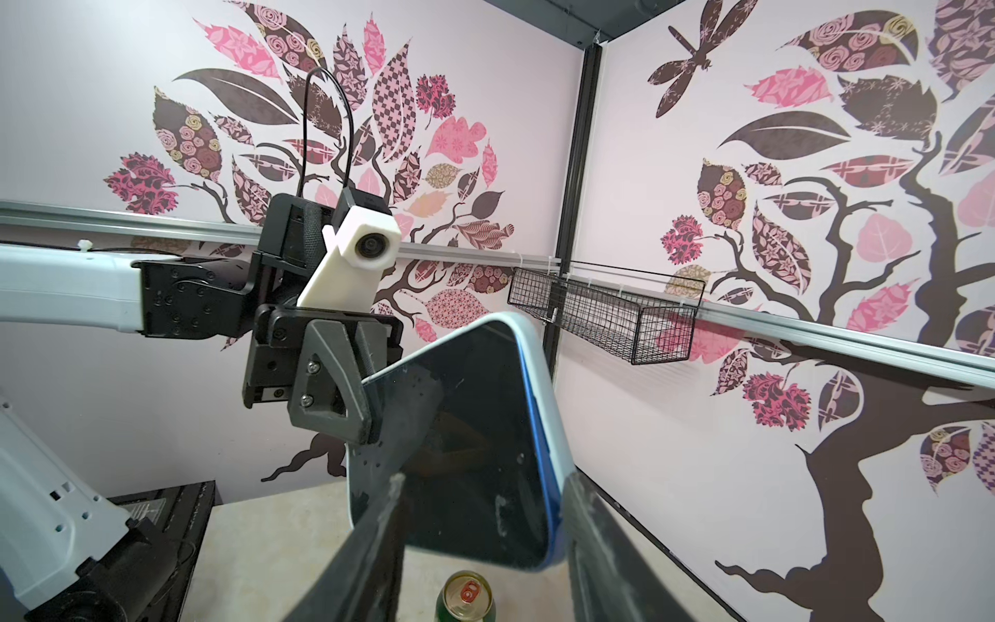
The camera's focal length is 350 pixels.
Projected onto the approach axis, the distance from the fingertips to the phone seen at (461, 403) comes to 1.5 inches.
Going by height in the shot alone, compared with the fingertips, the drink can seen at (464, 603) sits lower.
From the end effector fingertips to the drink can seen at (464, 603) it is 14.7 inches.
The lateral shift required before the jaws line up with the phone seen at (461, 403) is 0.3 inches left.
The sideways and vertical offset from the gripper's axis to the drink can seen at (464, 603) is 0.7 inches left and 13.8 inches down.
